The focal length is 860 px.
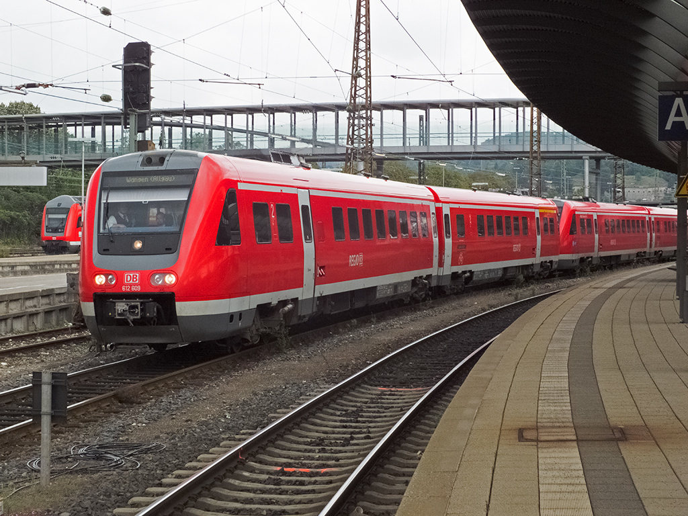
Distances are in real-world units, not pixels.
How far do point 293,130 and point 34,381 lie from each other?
6416cm

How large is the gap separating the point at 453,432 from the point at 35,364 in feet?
26.1

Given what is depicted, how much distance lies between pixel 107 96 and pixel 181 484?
21.3m

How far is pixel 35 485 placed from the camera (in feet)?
21.3

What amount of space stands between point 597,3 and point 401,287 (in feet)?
36.3

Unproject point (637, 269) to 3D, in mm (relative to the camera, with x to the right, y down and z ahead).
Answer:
(12785, 513, 37406)

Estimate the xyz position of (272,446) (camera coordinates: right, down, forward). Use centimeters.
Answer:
(-64, 169, 769)

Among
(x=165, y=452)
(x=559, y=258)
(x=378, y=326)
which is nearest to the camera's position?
(x=165, y=452)

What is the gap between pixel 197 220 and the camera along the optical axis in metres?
11.2

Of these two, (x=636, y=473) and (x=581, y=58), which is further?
(x=581, y=58)

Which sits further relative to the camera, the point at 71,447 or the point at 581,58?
the point at 581,58

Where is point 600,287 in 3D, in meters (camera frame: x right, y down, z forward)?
(7.16, 0.83, 23.91)

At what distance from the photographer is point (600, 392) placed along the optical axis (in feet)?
27.2

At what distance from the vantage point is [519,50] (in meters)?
11.7

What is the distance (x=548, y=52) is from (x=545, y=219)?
64.9 feet

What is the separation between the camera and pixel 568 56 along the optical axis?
11719 millimetres

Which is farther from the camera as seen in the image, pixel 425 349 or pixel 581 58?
pixel 425 349

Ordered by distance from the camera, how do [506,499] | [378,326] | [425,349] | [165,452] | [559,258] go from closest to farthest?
1. [506,499]
2. [165,452]
3. [425,349]
4. [378,326]
5. [559,258]

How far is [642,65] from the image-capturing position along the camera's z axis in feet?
36.9

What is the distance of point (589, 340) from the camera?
39.9ft

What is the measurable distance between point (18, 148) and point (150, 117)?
5595 cm

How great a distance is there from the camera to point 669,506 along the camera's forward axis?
4.71 m

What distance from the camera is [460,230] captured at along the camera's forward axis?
2322 cm
